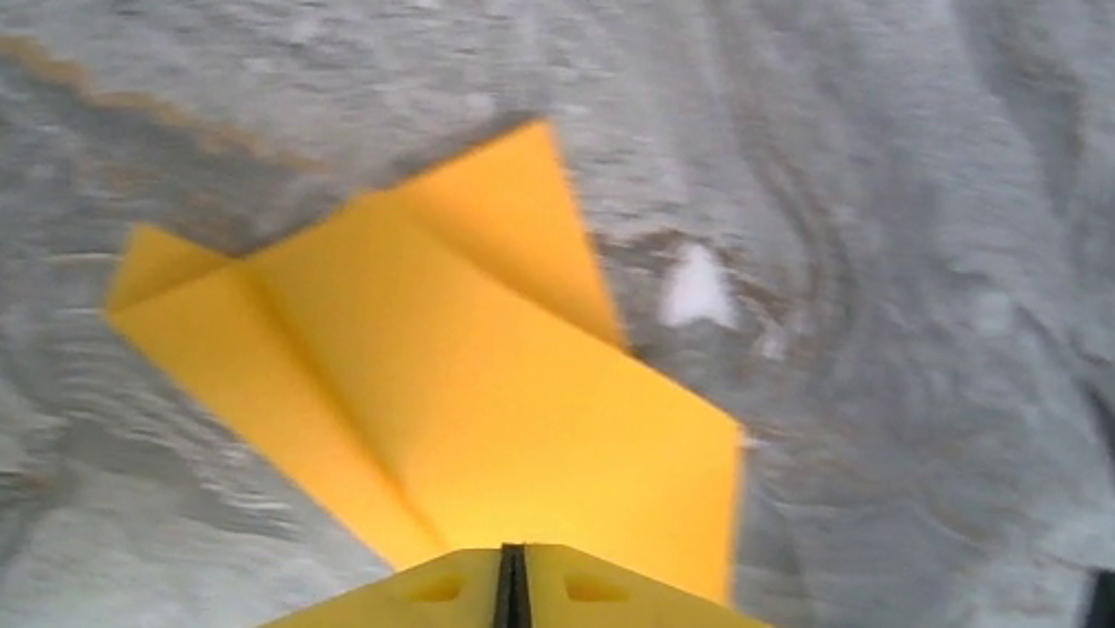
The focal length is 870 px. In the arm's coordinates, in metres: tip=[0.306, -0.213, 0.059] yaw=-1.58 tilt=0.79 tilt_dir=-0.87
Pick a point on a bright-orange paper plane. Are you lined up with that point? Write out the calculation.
Bright-orange paper plane: at (417, 355)
Spot straight below the gripper: (324, 508)
Gap right in the image ≈ 0.017 m
Gap up in the image ≈ 0.023 m
Image right, in the arm's axes = (cos(yaw), sin(yaw)) = (cos(-1.58), sin(-1.58)) = (-0.009, -1.000)
Image up, in the arm's axes = (-sin(yaw), cos(yaw)) = (1.000, -0.009)
Move = gap right · image right + gap up · image up = 0.017 · (-0.009, -1.000) + 0.023 · (1.000, -0.009) = (0.023, -0.017) m
New position = tip + move = (0.306, -0.213) + (0.023, -0.017) = (0.329, -0.230) m
Distance to move = √(0.023² + (-0.017)²) = 0.029 m
Lined up (within 0.02 m)? 0.029 ≥ 0.02, so no
